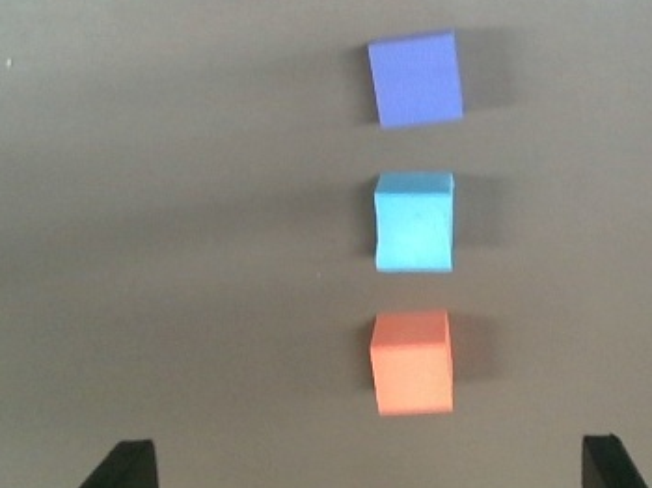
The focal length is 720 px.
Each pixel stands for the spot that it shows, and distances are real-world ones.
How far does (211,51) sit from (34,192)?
212 mm

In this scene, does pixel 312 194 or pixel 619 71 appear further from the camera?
pixel 312 194

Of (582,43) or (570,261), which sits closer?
(582,43)

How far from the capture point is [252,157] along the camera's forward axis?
24.23 inches

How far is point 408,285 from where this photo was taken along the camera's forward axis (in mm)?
633

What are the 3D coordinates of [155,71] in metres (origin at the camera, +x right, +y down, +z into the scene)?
(-0.138, -0.142, 0.602)

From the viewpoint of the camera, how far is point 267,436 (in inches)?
28.46

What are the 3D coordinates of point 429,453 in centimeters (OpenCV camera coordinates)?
(10.0, 19.9, 69.6)

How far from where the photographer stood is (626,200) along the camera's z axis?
0.565m

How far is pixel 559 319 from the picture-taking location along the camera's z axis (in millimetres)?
617

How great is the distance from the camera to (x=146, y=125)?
622 millimetres

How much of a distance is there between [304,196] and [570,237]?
0.228 metres

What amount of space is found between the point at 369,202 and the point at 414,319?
110 mm

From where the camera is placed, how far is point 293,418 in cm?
70.9

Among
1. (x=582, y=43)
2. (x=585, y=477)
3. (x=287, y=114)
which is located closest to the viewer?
(x=585, y=477)

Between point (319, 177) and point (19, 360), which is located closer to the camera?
point (319, 177)

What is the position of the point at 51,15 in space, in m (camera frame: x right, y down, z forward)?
(-0.221, -0.186, 0.601)

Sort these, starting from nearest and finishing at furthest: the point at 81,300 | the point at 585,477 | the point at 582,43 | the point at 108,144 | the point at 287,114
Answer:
the point at 585,477 → the point at 582,43 → the point at 287,114 → the point at 108,144 → the point at 81,300

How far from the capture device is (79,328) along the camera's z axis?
2.344ft

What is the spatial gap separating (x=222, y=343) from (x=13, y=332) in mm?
203

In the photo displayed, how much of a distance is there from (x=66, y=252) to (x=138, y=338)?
0.335 feet

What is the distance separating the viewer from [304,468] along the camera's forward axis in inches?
28.72

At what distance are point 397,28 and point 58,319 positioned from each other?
41.8 centimetres
